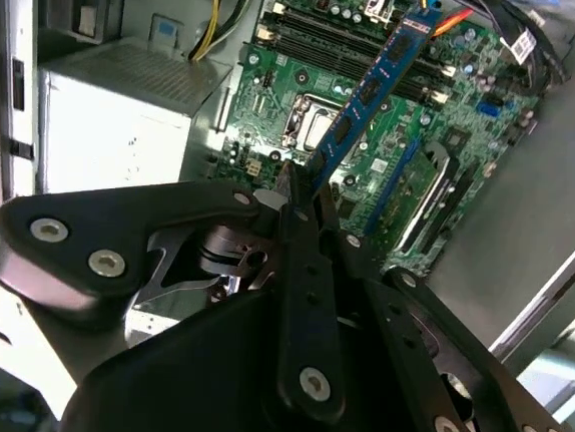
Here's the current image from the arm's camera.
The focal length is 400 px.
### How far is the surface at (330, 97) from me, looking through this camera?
About 34.1cm from the camera.

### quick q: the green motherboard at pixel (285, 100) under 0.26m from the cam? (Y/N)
N

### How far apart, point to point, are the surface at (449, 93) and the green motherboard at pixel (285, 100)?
It's about 13.6cm.

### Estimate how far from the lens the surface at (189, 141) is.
The depth is 22.9cm.

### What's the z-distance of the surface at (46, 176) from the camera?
Close to 22.9cm.

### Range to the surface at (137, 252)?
That's 7.9cm.

